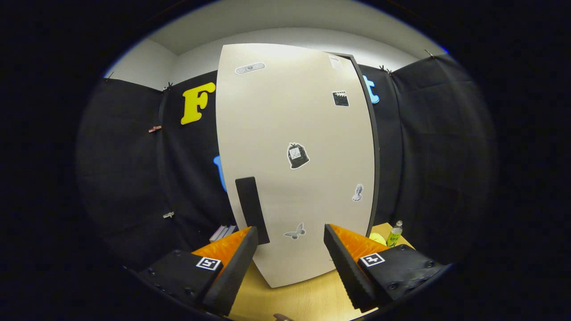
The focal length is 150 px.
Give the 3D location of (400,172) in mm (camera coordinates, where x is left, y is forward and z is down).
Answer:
(-899, 935, 60)

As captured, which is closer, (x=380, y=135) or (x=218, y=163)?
(x=218, y=163)

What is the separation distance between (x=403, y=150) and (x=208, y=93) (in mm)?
1458

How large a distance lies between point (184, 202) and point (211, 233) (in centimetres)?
30.5

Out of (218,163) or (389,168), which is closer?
(218,163)

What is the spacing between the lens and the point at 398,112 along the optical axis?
2.778 feet

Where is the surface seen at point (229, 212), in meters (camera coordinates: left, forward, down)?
(0.368, 0.800, 0.327)

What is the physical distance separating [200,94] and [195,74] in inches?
10.63

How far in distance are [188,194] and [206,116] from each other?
1.856ft

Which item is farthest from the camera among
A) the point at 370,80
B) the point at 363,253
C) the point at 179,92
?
the point at 370,80

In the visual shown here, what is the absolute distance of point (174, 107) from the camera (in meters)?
0.687

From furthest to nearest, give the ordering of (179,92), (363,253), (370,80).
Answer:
(370,80)
(179,92)
(363,253)

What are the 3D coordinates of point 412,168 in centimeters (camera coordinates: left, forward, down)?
(-93.5, 81.9, 2.1)

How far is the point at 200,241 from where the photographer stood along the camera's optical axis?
2.522ft

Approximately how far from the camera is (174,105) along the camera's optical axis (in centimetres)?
68.6

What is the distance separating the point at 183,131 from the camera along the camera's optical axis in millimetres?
727

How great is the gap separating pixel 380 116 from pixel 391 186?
62.9cm

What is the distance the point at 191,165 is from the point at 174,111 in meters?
0.457

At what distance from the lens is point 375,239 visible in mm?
555

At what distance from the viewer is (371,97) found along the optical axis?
32.46 inches

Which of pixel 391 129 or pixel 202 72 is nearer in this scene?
pixel 202 72

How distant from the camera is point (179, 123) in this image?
2.344 ft

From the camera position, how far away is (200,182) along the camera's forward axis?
0.767m
